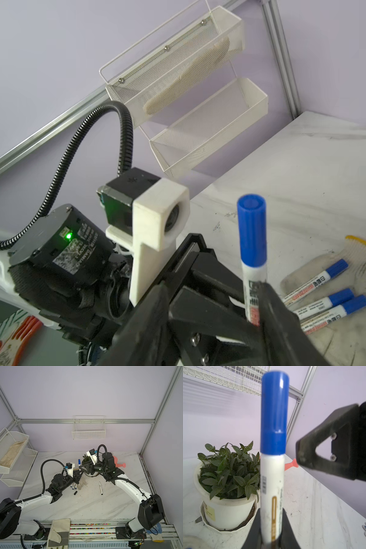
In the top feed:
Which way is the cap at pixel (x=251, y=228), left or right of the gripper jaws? right
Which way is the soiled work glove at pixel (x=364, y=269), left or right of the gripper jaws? right
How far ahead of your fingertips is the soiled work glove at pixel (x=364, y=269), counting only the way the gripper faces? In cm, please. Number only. 16.4
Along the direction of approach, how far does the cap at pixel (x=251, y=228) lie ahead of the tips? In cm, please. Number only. 0.9
